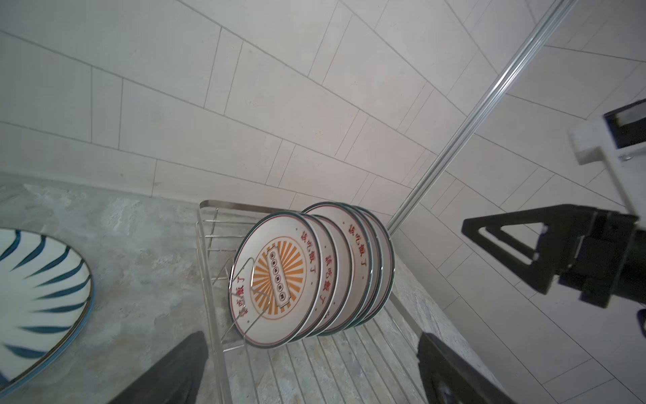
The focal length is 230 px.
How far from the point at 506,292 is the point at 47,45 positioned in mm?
1047

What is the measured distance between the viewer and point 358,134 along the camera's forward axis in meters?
0.612

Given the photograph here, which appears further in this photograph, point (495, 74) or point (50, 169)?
point (495, 74)

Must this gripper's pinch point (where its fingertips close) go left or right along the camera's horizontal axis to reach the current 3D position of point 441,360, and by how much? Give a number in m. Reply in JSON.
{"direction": "right", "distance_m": 0.046}

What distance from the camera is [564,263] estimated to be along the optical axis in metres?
0.173

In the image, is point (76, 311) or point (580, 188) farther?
point (580, 188)

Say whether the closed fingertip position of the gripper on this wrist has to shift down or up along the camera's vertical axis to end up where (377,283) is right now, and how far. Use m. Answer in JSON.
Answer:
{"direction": "down", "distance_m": 0.041}

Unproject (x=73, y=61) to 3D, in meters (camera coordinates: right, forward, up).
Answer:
(-0.355, 0.337, 0.216)

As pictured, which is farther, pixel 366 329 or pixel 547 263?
pixel 366 329

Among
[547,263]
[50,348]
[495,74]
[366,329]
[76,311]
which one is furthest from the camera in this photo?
[495,74]

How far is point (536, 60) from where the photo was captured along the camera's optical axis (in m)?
0.620

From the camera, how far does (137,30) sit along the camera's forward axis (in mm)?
343

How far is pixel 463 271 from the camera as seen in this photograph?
0.710 metres

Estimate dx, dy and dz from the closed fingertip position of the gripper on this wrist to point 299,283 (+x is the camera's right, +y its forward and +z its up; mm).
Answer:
(-17, 218, -38)

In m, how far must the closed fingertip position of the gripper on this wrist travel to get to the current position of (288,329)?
0.218

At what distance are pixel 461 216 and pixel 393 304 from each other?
38.0cm

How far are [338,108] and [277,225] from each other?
0.337m

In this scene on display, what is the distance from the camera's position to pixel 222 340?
324mm

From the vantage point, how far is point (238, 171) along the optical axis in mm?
543

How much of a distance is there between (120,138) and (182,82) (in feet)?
0.493

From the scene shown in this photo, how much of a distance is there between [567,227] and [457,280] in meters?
0.639

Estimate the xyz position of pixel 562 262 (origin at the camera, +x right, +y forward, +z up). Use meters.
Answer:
(0.193, 0.173, -0.033)

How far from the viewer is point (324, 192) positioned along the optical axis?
0.690 metres

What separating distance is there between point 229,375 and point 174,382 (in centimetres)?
28.2

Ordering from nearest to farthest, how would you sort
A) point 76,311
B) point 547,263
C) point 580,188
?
point 547,263
point 76,311
point 580,188

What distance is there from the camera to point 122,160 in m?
0.434

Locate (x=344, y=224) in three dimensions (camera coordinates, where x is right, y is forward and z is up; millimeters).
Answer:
(51, 362, -15)
